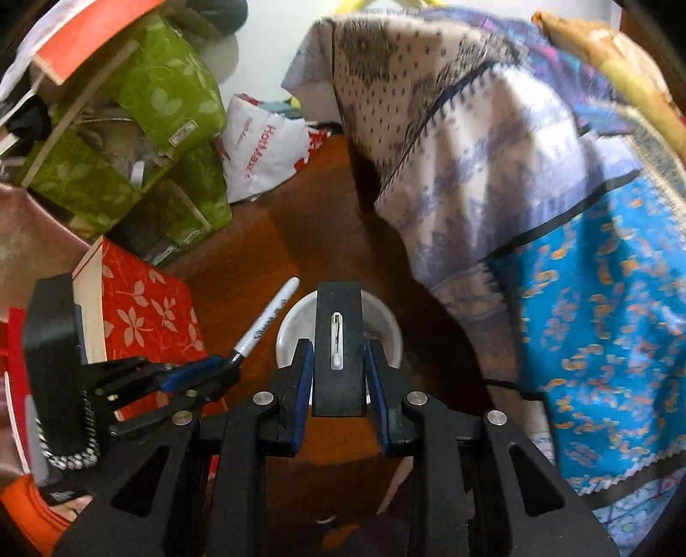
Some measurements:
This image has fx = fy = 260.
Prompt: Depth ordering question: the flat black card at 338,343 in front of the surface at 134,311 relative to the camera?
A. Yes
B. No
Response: A.

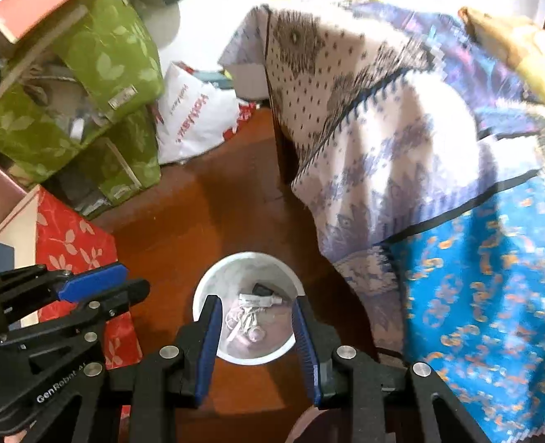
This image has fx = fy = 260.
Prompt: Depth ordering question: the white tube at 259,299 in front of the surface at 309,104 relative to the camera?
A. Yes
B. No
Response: B.

